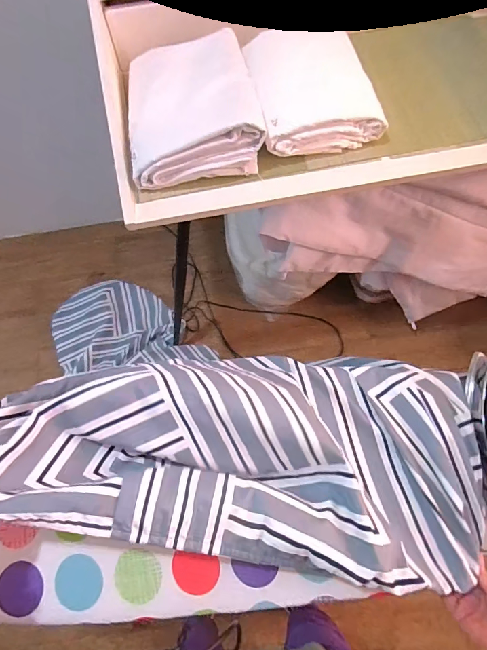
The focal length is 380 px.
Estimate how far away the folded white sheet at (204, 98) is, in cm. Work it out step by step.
Opposite edges: (196, 38), (196, 180)
Physical size ~ 25.3 cm
Size in pixels = 180 - 38 = 142 px
Distance = focal length * physical size / size in pixels = 380 * 25.3 / 142 = 67.7 cm
